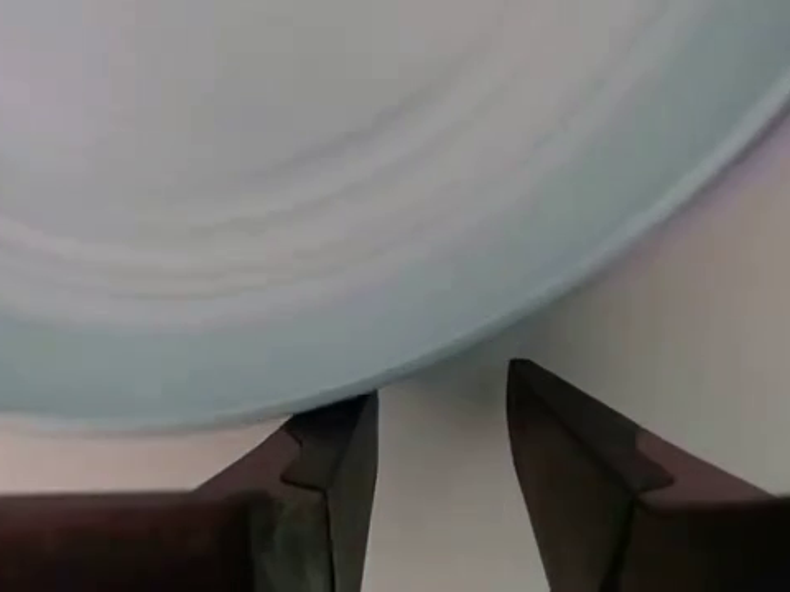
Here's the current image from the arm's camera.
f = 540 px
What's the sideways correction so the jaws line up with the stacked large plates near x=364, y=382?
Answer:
Left 1.6 cm.
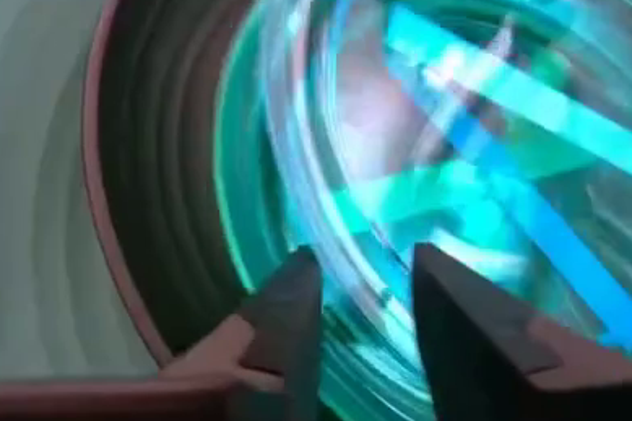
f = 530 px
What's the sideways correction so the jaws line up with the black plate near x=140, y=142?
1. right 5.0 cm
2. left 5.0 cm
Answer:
2
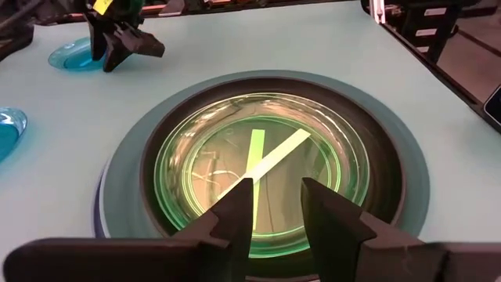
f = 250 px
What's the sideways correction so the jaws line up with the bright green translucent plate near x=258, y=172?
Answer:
Left 0.6 cm.
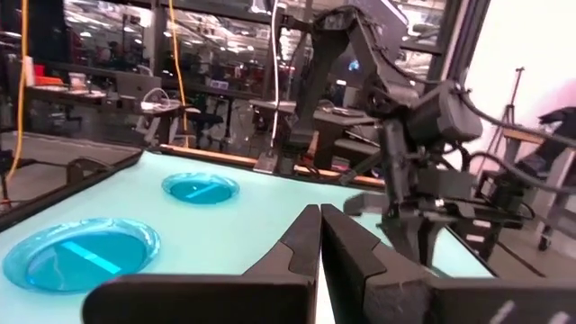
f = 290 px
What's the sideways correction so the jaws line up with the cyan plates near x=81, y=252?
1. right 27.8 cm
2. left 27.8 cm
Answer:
2
